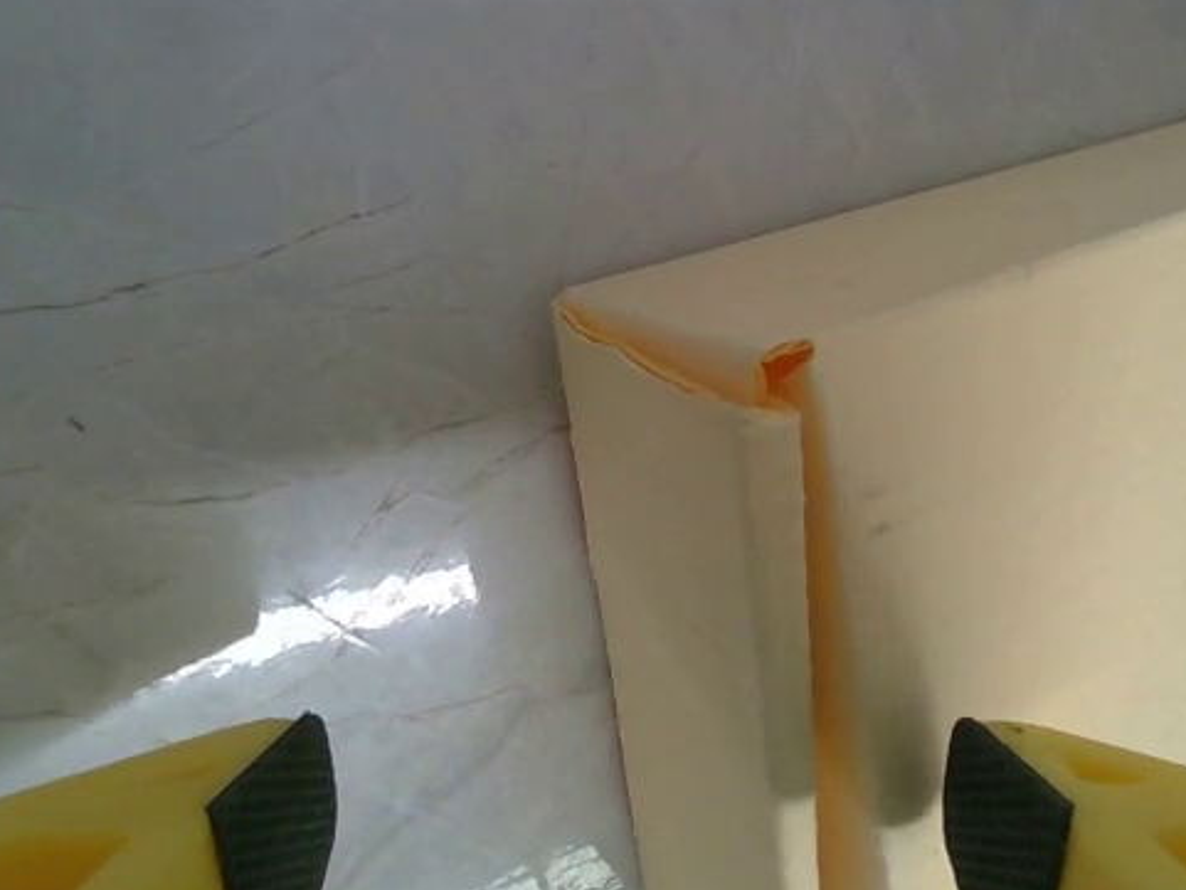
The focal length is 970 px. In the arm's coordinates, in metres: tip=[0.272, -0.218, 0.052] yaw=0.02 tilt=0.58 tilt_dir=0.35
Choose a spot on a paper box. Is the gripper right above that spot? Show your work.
Paper box: pixel (1041, 551)
Where the gripper would land: (487, 618)
Gap right in the image ≈ 0.040 m
Gap up in the image ≈ 0.017 m
Image right, in the arm's axes = (cos(yaw), sin(yaw)) = (cos(0.02), sin(0.02)) = (1.000, 0.020)
Image up, in the arm's axes = (-sin(yaw), cos(yaw)) = (-0.020, 1.000)
Move = gap right × image right + gap up × image up = 0.040 × (1.000, 0.020) + 0.017 × (-0.020, 1.000) = (0.040, 0.018) m
Target = tip + move = (0.272, -0.218) + (0.040, 0.018) = (0.312, -0.200) m
Distance to move = √(0.040² + 0.018²) = 0.044 m
Lined up (within 0.02 m)? 0.044 ≥ 0.02, so no
